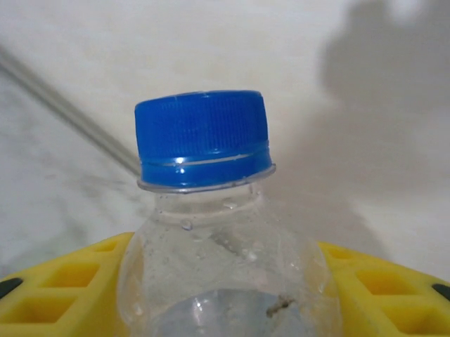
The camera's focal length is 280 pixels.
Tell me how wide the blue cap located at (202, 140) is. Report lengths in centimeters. approx. 2.7 cm
